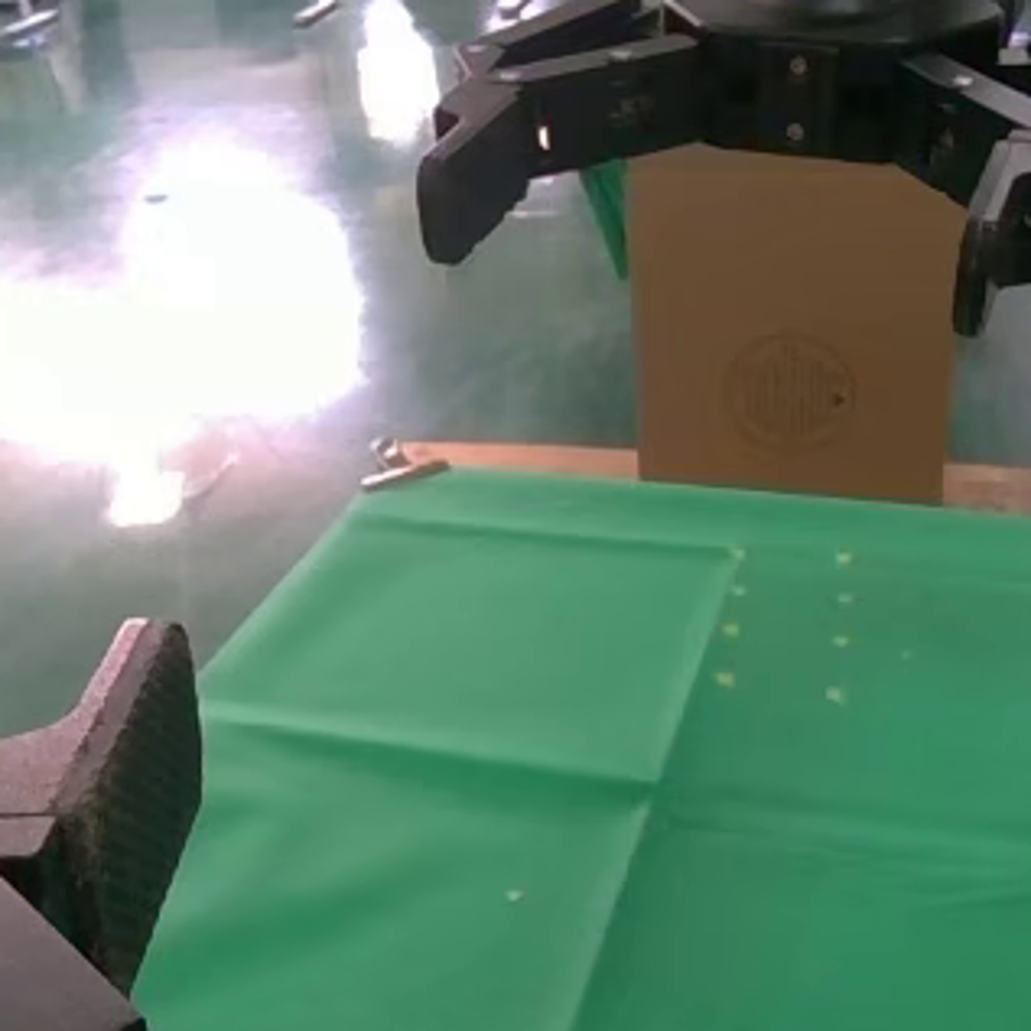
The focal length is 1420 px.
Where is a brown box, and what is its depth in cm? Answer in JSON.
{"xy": [788, 245], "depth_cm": 169.4}
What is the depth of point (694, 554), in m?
1.040
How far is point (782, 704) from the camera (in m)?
0.898
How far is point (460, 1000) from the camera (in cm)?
70.1
